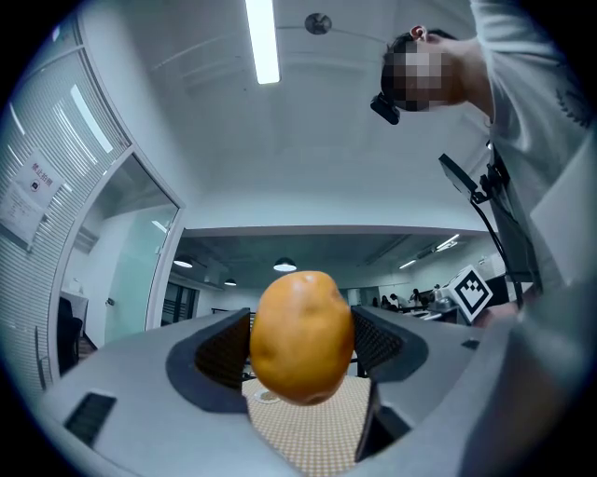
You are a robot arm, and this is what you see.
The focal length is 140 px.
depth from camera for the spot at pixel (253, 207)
1.71m, roughly.
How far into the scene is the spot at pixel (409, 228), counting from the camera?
1.59m or so.
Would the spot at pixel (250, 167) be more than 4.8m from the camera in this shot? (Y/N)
N
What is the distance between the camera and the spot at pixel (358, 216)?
I'd say 1.61m.
